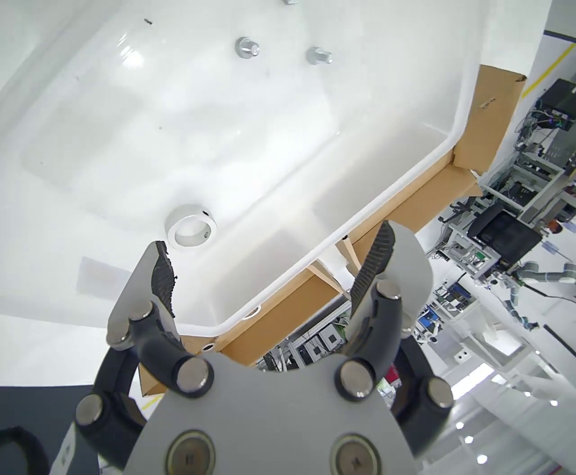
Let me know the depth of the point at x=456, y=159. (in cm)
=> 41.1cm.
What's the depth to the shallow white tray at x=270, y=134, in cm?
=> 20.4cm.
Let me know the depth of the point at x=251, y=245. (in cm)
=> 29.9cm.
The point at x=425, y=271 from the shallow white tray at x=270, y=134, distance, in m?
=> 0.174m.
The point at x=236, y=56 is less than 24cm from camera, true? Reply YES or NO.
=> YES.
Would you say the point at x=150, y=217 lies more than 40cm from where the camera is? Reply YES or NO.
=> NO.
